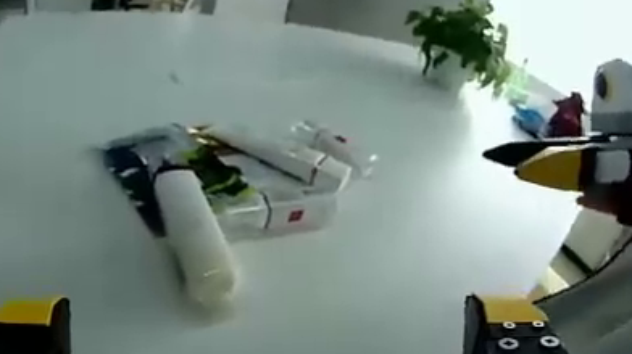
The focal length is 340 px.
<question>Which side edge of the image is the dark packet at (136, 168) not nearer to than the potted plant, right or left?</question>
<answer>right</answer>
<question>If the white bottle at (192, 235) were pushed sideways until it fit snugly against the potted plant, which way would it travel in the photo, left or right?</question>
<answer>right</answer>
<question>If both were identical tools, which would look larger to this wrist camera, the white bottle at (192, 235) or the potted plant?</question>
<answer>the white bottle</answer>
